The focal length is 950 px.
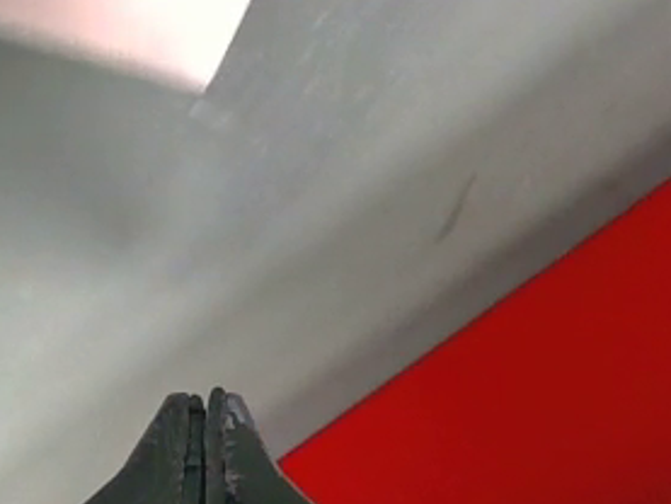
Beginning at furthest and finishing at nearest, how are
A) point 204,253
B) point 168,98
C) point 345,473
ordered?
point 345,473
point 204,253
point 168,98

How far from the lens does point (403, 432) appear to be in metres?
0.189

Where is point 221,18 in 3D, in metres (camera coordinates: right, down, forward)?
(-0.014, -0.029, 0.117)

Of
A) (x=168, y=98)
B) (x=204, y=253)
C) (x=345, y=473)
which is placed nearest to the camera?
(x=168, y=98)

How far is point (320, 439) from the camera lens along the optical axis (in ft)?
0.665

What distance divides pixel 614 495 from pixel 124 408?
0.296 feet

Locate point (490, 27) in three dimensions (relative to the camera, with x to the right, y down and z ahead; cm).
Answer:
(2.3, -3.4, 15.1)

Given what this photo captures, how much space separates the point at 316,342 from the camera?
186 millimetres

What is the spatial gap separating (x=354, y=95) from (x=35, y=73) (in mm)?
50

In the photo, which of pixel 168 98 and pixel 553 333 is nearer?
pixel 168 98

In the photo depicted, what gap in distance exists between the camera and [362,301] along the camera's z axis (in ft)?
0.599

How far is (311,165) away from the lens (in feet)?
0.518

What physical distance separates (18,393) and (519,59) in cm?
10.7

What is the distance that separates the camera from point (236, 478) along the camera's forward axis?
0.104 m

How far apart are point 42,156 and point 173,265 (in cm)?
3.2

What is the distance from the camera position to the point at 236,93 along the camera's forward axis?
5.70 inches

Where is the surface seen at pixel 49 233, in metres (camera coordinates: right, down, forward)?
(-0.047, -0.003, 0.151)

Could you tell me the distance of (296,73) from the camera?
0.146m

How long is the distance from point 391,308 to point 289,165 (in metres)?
0.043

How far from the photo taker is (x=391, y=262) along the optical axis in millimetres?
178

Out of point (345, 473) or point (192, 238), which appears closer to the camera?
point (192, 238)

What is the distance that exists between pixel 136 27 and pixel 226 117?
3.4 centimetres
